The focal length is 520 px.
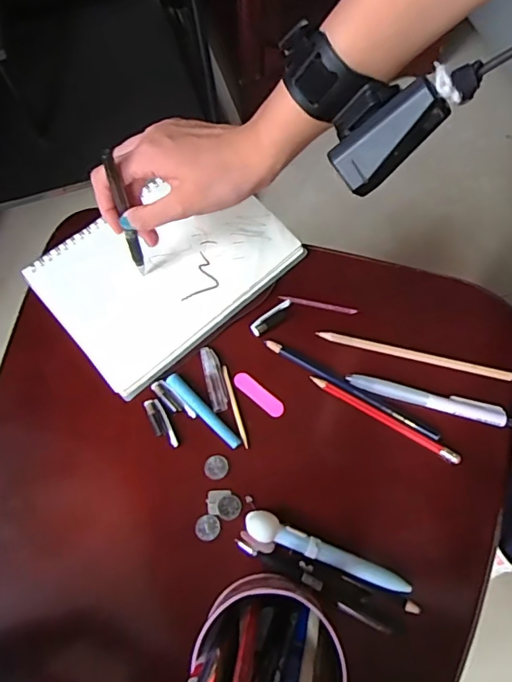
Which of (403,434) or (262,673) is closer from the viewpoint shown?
(262,673)

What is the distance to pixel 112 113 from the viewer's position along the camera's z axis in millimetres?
1084

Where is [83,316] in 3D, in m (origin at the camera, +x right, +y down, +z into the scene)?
(-0.148, -0.021, 0.448)

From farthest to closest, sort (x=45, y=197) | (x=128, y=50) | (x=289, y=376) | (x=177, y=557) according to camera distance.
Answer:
(x=128, y=50) → (x=45, y=197) → (x=289, y=376) → (x=177, y=557)

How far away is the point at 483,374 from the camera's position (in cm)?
43.4

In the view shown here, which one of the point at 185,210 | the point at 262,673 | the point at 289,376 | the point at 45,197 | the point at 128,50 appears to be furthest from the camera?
the point at 128,50

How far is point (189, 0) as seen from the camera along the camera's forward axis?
46.29 inches

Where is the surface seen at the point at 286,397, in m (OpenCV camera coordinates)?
(0.026, 0.047, 0.434)

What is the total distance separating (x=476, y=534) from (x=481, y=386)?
117 millimetres

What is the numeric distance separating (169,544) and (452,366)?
270mm

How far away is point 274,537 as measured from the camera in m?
0.381

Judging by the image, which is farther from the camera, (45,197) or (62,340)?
(45,197)

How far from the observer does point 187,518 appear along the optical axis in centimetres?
40.3

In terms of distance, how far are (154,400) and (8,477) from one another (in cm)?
12.7

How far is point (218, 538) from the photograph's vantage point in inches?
15.63

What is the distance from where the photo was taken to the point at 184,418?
42.8cm

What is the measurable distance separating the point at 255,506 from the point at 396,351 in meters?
0.174

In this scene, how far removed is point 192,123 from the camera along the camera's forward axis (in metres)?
0.359

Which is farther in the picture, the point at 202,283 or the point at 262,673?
the point at 202,283

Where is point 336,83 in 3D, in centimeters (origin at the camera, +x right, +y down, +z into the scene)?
(4.5, -14.5, 29.3)

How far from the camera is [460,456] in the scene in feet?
1.348

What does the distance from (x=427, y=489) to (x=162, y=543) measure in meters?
0.211

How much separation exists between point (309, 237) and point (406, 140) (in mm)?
712
